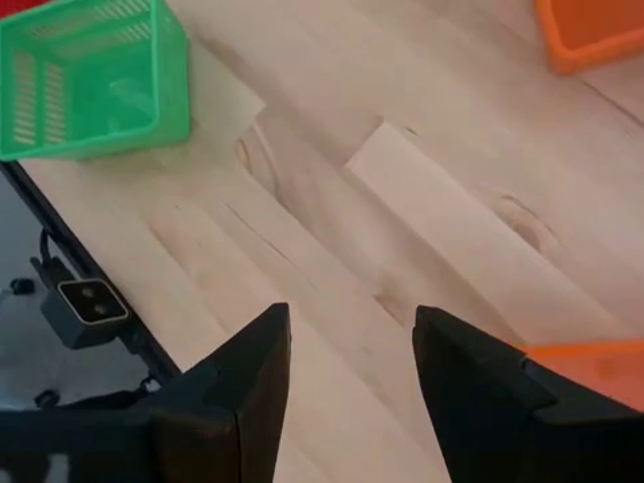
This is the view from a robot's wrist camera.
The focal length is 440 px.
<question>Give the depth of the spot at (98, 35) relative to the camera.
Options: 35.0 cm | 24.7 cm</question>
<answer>35.0 cm</answer>
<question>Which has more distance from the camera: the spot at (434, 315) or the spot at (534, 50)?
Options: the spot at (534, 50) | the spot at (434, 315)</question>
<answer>the spot at (534, 50)</answer>
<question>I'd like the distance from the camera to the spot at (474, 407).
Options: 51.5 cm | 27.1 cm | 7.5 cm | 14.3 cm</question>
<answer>7.5 cm</answer>
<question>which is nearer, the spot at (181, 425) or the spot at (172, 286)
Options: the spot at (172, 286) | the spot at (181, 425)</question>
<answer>the spot at (181, 425)</answer>
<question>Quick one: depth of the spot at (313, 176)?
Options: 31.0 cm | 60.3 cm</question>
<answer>31.0 cm</answer>
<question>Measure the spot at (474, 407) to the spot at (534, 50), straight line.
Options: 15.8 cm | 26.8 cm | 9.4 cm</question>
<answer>26.8 cm</answer>
